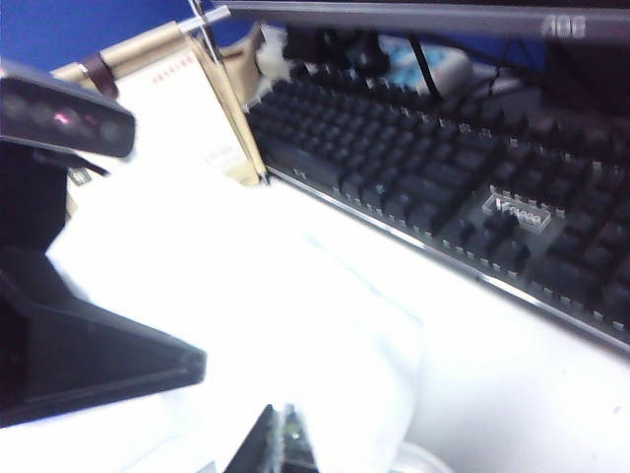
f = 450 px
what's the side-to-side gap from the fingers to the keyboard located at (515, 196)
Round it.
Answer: 14 centimetres right
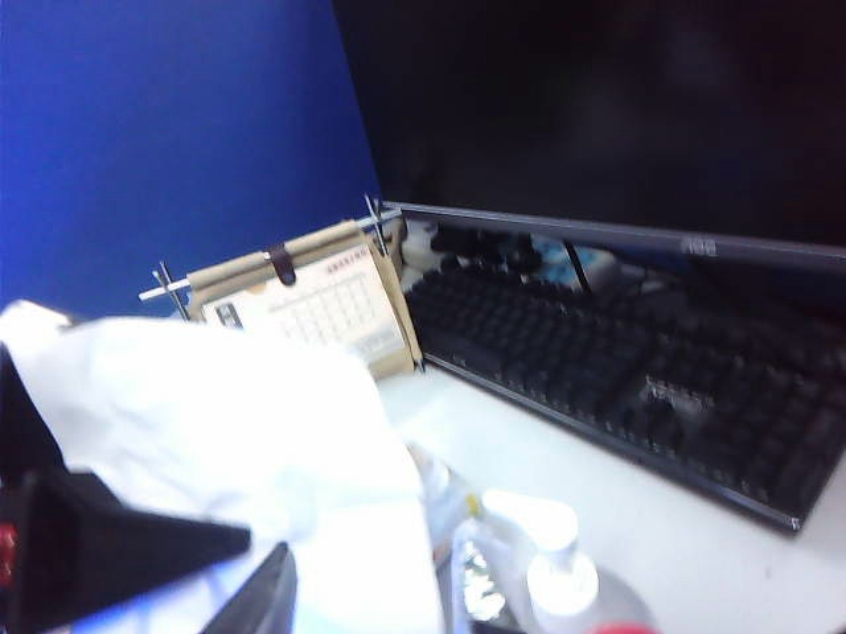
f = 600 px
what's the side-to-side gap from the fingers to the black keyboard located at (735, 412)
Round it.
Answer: 21 centimetres right
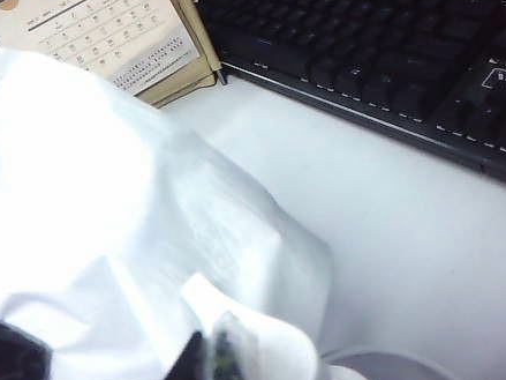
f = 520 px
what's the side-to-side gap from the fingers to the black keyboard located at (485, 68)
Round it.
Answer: 14 centimetres right
